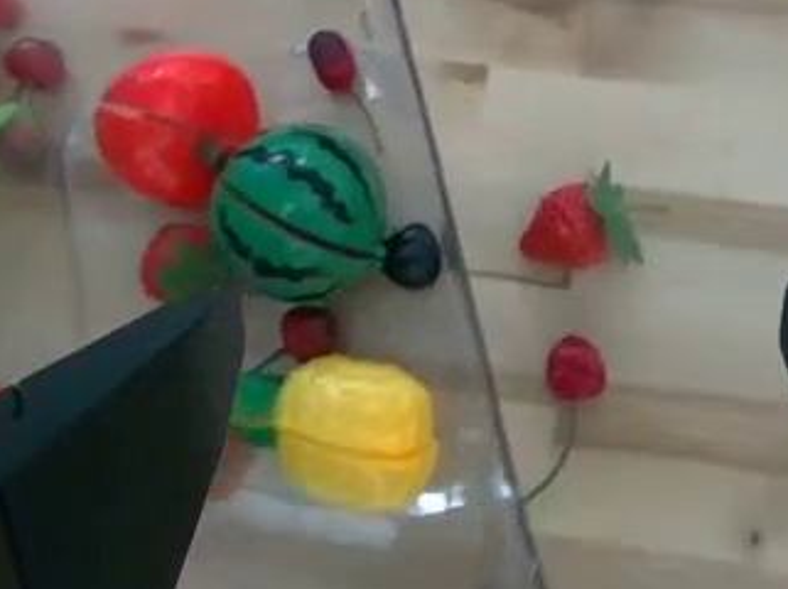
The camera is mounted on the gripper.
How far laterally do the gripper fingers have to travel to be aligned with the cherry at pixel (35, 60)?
left 7 inches
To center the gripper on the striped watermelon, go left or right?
left
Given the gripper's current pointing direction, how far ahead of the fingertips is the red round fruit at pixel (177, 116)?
7 inches
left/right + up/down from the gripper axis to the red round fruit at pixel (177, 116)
left 4 inches, down 1 inch
